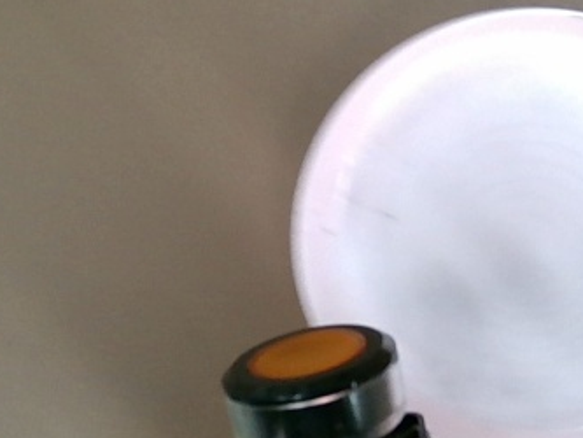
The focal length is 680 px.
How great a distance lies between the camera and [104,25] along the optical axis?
31.6cm

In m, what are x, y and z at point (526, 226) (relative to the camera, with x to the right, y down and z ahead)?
(0.091, 0.003, 0.254)

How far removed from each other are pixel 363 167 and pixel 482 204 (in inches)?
1.96

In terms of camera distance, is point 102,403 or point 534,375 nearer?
point 534,375

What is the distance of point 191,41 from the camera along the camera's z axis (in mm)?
301

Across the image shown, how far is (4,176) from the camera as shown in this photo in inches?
13.98

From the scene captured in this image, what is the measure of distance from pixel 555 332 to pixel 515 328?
16 mm

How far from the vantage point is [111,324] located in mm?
349

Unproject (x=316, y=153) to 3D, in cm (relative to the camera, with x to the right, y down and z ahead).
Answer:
(1.0, -2.6, 27.2)

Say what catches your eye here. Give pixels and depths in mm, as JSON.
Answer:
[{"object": "switch", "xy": [312, 393], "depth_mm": 128}, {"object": "pink plate", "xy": [554, 240], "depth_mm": 251}]

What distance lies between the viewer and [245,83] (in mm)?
295

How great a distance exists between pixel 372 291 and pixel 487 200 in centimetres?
6.3

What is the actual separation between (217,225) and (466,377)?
129 millimetres

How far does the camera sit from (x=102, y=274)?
0.345m

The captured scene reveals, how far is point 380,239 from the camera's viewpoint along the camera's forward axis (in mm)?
278

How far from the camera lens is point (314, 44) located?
28.0 centimetres

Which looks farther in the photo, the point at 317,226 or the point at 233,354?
the point at 233,354

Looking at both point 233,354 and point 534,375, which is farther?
point 233,354
